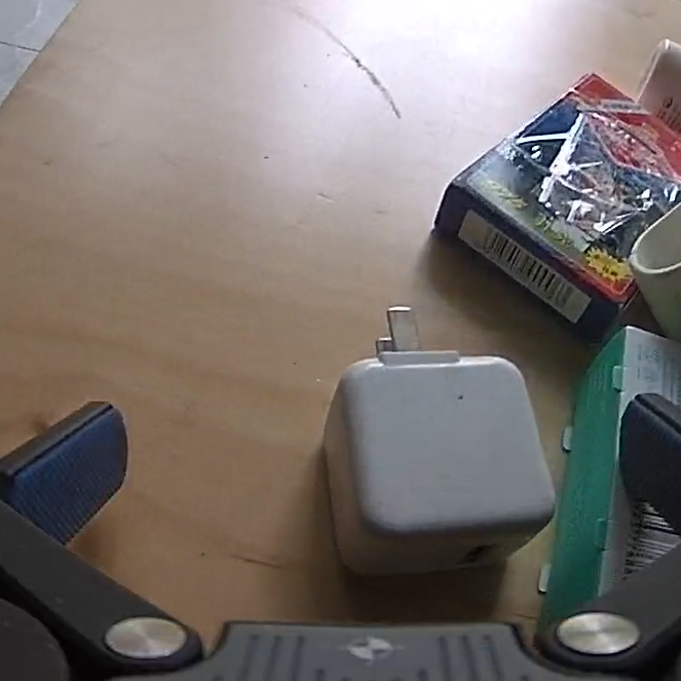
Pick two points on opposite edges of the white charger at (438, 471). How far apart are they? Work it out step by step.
Physical size: about 4.6 cm
Endpoints: (423, 350), (451, 568)
Size in the image = sqrt((451 - 423)^2 + (568 - 350)^2) = 220 px
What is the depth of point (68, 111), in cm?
22.5
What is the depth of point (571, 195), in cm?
21.6
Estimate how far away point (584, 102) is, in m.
0.247
